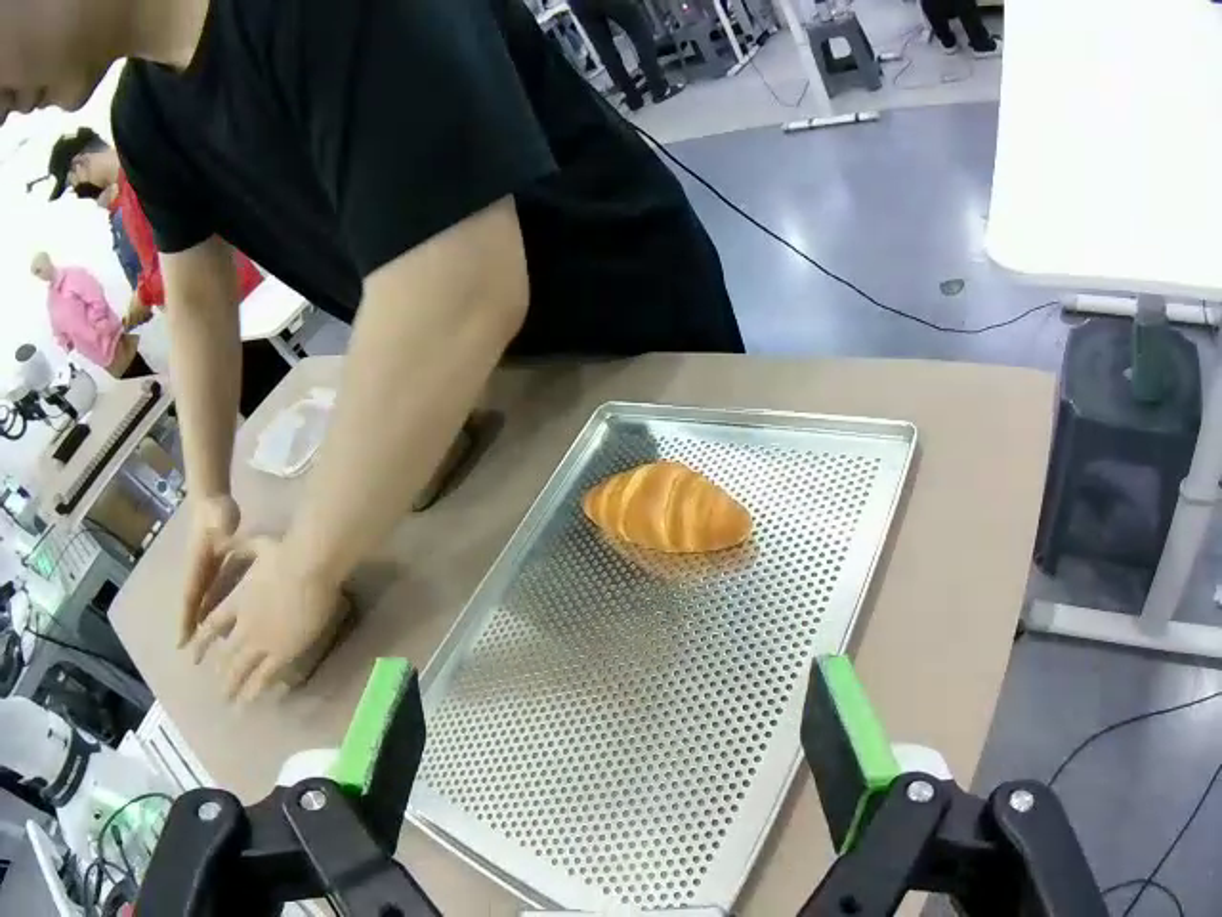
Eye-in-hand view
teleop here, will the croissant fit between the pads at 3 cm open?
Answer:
Nope
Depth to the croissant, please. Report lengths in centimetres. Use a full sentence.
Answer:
The distance from the camera to the croissant is 49.0 cm.
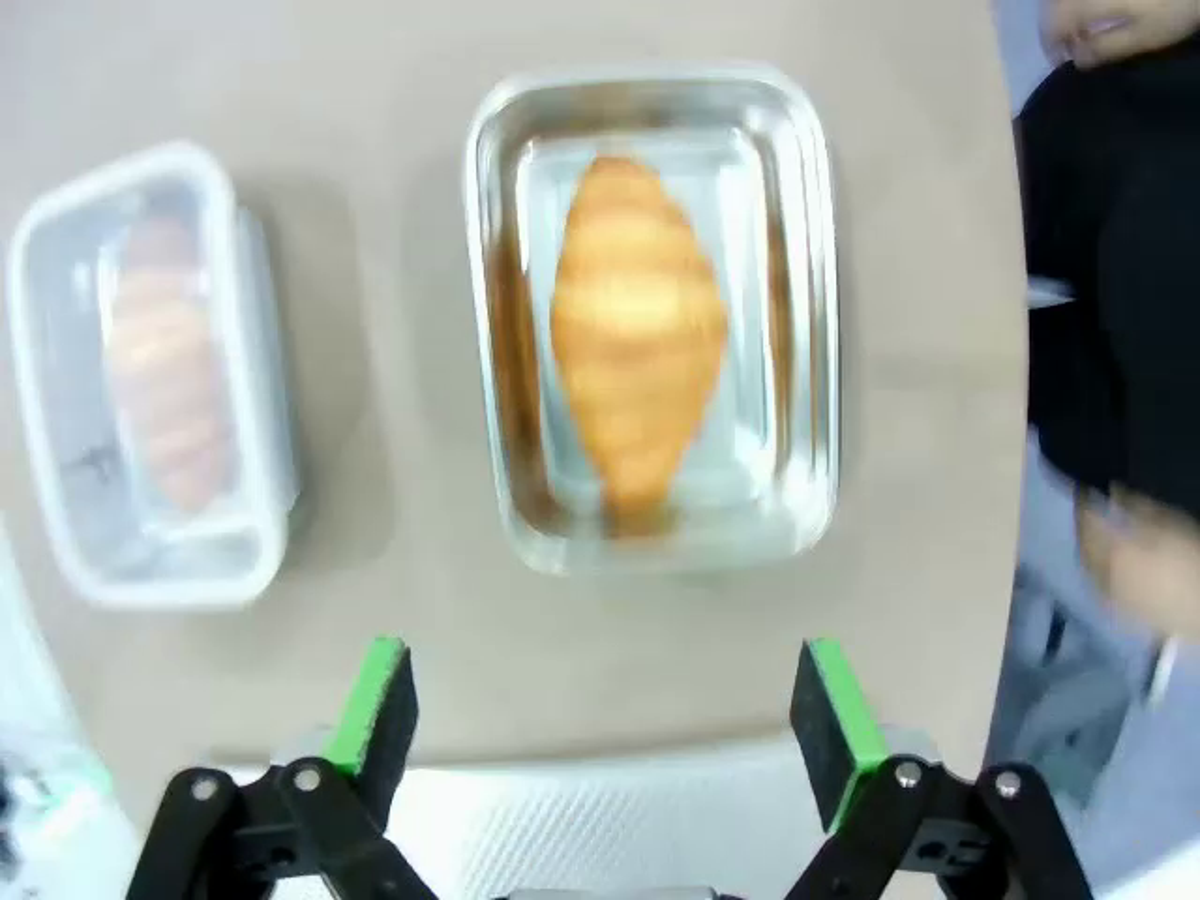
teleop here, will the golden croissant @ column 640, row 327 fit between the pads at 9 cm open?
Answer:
Yep
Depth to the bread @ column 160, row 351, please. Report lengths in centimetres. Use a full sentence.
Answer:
The distance from the camera to the bread @ column 160, row 351 is 24.2 cm.
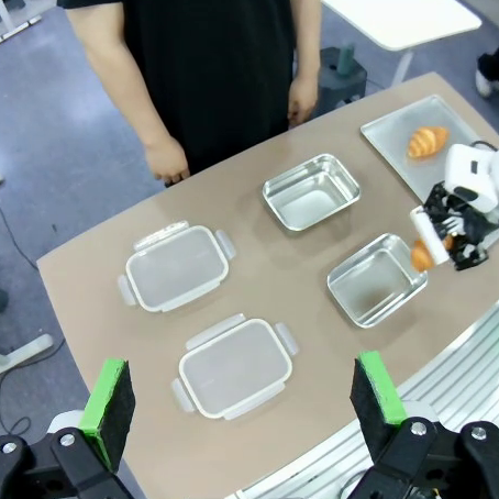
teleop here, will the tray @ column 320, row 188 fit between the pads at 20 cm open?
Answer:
Yep
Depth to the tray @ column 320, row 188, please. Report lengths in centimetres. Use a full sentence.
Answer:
The distance from the camera to the tray @ column 320, row 188 is 85.3 cm.
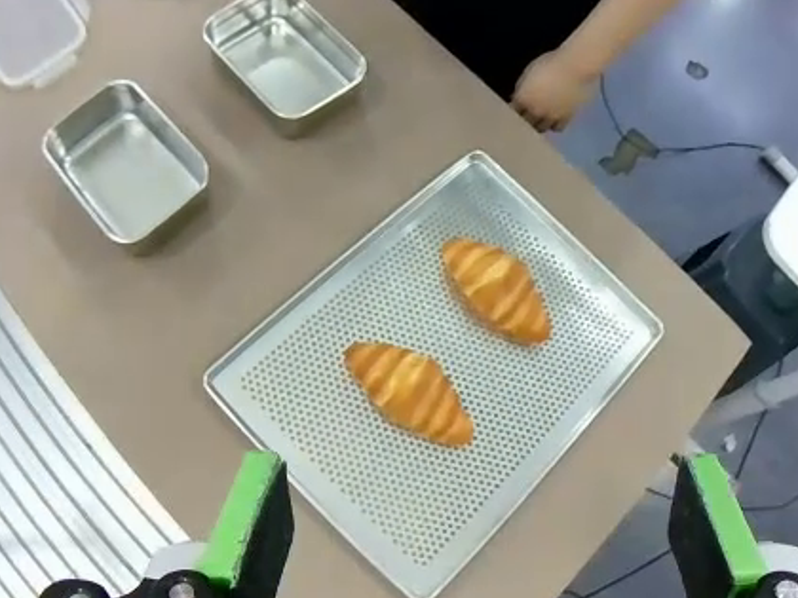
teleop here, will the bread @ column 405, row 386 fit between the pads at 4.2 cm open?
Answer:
Nope
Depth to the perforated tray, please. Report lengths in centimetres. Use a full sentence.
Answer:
The distance from the camera to the perforated tray is 64.1 cm.
